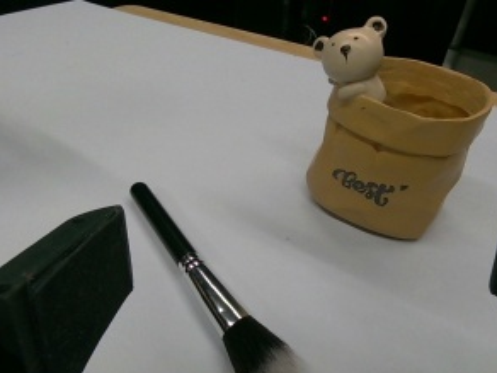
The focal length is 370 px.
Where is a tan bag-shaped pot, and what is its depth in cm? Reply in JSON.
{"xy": [392, 160], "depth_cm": 17.5}
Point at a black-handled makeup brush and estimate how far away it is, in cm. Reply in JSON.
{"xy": [198, 273], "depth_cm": 17.3}
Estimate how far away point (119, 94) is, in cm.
33.9
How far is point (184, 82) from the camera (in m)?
0.367
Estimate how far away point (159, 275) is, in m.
0.186
